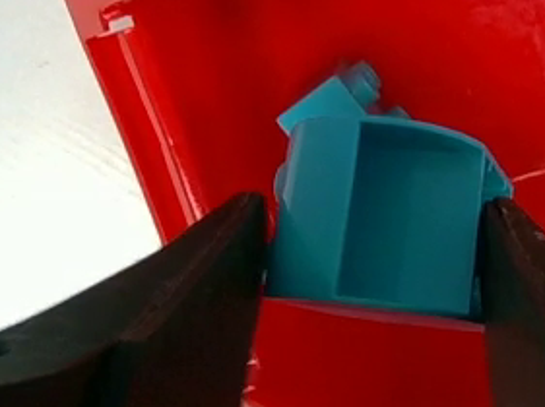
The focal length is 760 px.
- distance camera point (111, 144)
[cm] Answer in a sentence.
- Point (111, 144) lies at roughly 23.4cm from the camera.
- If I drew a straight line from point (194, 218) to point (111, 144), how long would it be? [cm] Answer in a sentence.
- The segment joining point (194, 218) and point (111, 144) has a length of 5.7cm.
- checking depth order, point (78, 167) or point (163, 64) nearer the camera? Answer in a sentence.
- Of point (78, 167) and point (163, 64), the one in front from the camera's view is point (163, 64).
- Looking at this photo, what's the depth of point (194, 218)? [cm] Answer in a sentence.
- Relative to the camera, point (194, 218) sits at a depth of 18.9cm.
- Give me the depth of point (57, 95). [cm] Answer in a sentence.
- Looking through the camera, point (57, 95) is about 23.2cm away.
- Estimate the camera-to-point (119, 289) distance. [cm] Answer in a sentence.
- In this image, the depth of point (119, 289) is roughly 10.1cm.
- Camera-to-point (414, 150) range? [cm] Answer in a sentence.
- The z-distance from the camera to point (414, 150) is 13.1cm.
